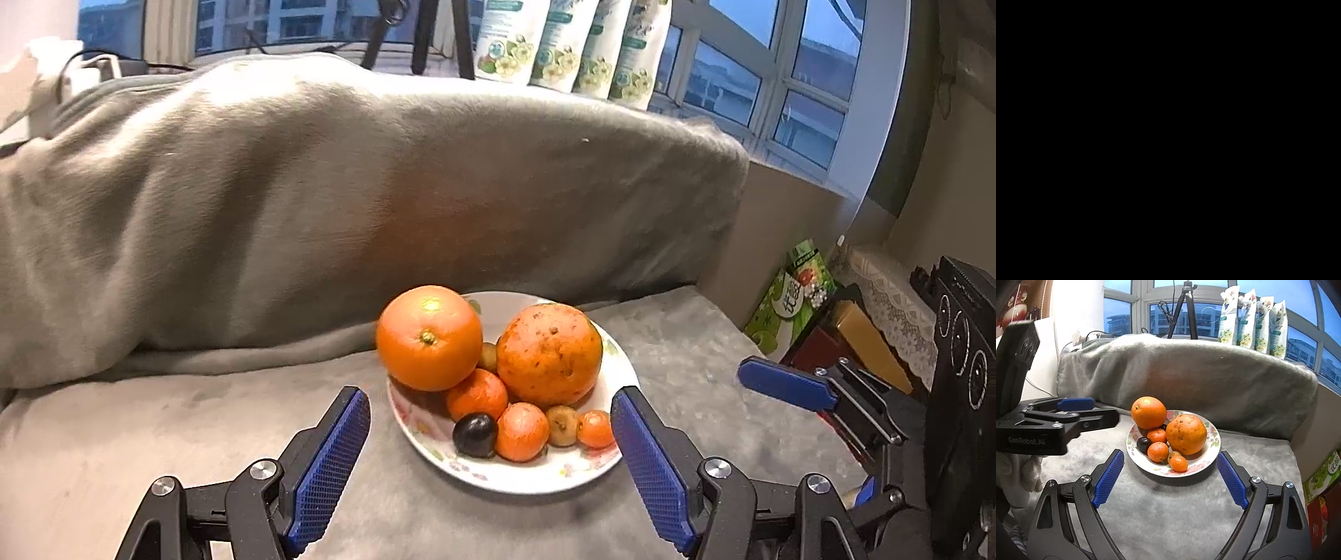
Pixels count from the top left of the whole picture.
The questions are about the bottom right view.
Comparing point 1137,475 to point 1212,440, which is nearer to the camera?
point 1137,475

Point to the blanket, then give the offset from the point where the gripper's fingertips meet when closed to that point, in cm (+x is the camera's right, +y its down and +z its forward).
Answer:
[1168, 506], offset (-0.2, 9.7, 3.3)

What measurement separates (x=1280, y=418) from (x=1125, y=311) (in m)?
1.150

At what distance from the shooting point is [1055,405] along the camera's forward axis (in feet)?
0.425

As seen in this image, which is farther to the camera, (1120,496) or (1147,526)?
(1120,496)

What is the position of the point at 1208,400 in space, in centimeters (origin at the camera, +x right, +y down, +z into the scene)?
(8.7, -3.3, 28.4)

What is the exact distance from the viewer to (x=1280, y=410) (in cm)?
22.7

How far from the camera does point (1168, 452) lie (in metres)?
0.222

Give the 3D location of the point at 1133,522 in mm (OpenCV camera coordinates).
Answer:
(-51, 150, 137)

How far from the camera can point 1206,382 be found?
0.261m

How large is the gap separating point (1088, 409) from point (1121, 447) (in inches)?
4.66

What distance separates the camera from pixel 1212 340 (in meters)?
0.811

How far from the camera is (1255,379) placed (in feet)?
0.726

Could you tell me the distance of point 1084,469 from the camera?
20.6 cm

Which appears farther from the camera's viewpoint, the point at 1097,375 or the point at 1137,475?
the point at 1097,375

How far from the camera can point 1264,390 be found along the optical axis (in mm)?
223

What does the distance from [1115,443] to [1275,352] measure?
54.4 centimetres

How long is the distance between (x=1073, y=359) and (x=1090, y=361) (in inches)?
4.84

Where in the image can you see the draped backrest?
(1190, 377)
